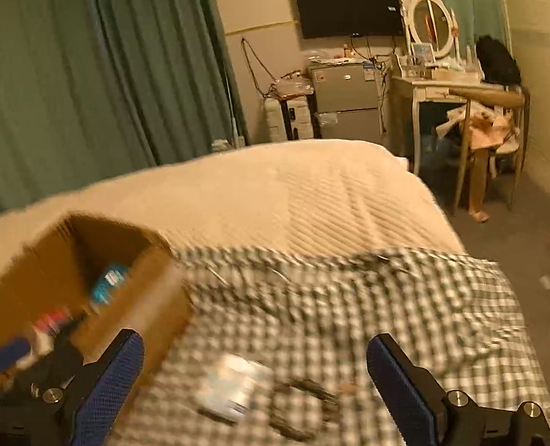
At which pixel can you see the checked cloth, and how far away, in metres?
(403,313), 0.322 metres

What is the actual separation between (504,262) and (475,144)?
600 millimetres

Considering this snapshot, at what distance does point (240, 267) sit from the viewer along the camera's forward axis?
42.6 centimetres

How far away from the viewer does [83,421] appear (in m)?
0.054

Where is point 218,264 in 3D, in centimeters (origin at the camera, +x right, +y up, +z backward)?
(-8.4, -6.1, -43.5)

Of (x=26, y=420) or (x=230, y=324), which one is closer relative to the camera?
(x=26, y=420)

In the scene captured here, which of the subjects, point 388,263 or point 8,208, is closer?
point 388,263

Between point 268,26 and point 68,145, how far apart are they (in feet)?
5.062

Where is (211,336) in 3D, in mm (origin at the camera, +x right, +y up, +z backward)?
(-81, -145, -361)

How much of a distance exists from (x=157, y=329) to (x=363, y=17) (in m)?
2.235

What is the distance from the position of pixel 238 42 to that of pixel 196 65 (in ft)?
1.213

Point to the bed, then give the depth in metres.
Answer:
[296, 187], 0.527 metres

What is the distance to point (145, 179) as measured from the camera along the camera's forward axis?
0.681m

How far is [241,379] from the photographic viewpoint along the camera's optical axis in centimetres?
28.6

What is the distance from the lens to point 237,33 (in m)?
1.854

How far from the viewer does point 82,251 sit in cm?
41.6

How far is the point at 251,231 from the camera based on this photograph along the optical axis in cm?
47.8

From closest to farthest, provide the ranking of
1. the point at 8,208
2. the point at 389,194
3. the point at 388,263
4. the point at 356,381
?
the point at 356,381 < the point at 388,263 < the point at 389,194 < the point at 8,208

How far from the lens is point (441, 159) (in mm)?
1864
